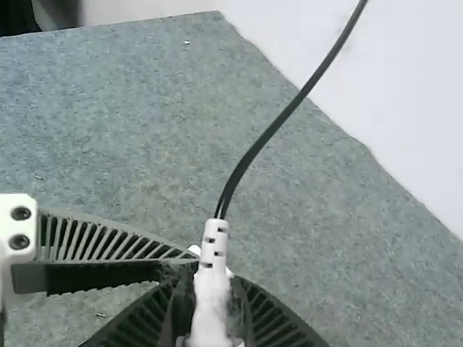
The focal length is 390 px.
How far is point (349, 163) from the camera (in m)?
0.50
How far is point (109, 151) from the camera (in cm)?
43.3
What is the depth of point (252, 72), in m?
0.58
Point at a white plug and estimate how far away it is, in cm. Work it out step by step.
Position in the image: (209, 339)
Edge pixels: (194, 287), (230, 287)
Span in the image = 230 − 194 = 36 px
Physical span ≈ 1.2 cm
Depth = focal length × physical span ÷ span in the image = 390 × 1.2 ÷ 36 = 13.0 cm
